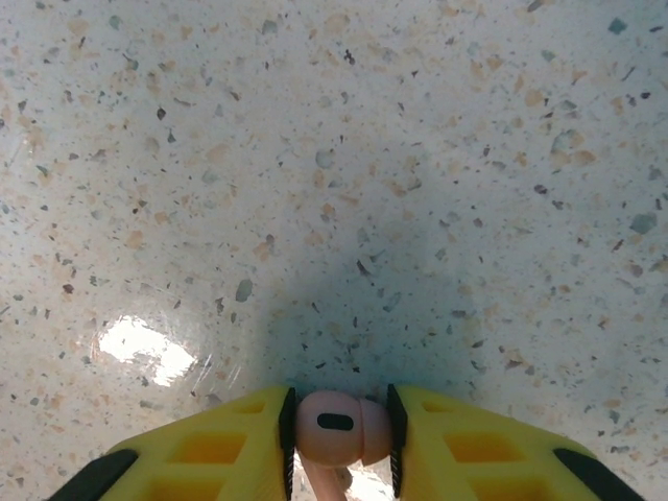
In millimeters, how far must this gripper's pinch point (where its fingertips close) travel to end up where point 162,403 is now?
43

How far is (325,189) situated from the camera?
0.282 ft

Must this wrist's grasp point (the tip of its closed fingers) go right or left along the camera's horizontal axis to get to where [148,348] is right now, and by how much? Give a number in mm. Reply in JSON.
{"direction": "left", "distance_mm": 45}

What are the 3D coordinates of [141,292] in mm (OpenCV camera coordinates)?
(-44, 9, 92)

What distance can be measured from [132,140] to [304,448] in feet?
0.24

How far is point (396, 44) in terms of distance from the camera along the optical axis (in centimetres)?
8.1

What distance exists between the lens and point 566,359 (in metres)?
0.09

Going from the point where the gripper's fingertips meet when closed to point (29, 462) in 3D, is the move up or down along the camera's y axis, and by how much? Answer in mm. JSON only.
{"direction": "down", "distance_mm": 17}

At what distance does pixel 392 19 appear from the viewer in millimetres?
80

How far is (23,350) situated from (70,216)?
35mm

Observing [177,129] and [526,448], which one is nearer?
[526,448]

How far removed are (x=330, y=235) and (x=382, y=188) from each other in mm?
15

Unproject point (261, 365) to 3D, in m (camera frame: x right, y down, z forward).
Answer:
(-0.017, 0.025, 0.093)

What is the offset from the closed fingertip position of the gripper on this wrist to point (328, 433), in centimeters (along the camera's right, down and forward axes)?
(-0.3, 0.2, -1.0)

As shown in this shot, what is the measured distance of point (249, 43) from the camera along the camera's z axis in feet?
0.27

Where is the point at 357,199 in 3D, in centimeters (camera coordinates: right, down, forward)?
(0.5, -1.1, 8.6)

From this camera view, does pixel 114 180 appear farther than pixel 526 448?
Yes

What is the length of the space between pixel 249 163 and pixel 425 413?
6.0 centimetres

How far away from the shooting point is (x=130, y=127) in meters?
0.09

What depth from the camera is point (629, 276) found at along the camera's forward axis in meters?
0.09

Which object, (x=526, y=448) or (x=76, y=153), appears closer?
(x=526, y=448)

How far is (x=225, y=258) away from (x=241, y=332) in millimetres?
17

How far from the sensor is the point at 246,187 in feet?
0.28

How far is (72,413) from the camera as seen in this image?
0.322 ft

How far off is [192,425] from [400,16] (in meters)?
0.09
